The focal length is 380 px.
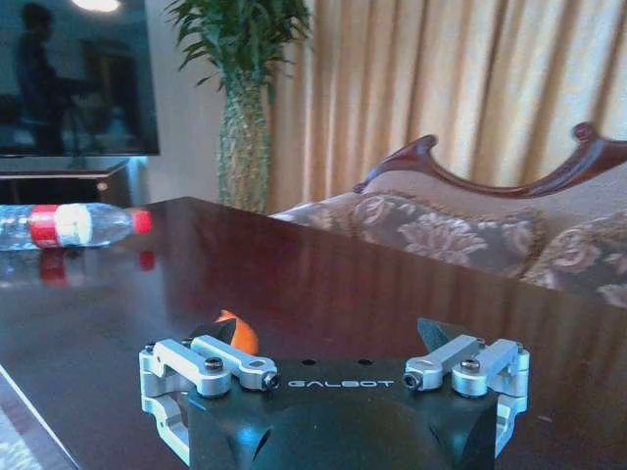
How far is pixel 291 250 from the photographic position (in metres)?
0.551

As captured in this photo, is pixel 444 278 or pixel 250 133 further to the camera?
pixel 250 133

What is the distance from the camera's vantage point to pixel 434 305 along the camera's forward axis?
0.404 meters

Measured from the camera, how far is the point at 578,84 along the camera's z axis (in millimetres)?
1705

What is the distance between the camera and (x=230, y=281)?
17.86 inches

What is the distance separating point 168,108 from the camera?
260.4 cm

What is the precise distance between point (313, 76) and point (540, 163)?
1.446 meters

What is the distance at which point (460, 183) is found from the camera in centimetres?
162.2

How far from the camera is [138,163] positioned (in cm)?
262.0

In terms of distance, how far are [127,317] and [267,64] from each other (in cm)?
206.9

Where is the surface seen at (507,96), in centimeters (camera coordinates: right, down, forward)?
(100.0, -71.2, 191.6)

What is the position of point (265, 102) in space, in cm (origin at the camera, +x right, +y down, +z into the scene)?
(-25.4, -79.3, 223.8)

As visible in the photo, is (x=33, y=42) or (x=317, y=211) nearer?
(x=317, y=211)

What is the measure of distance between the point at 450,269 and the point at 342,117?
2.127m

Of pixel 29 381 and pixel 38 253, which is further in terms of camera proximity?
pixel 38 253

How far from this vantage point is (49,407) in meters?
0.269

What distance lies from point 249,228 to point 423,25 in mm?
1946

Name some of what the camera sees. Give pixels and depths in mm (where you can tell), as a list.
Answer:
- orange scrap (238, 334)
- bottle (69, 223): 521 mm
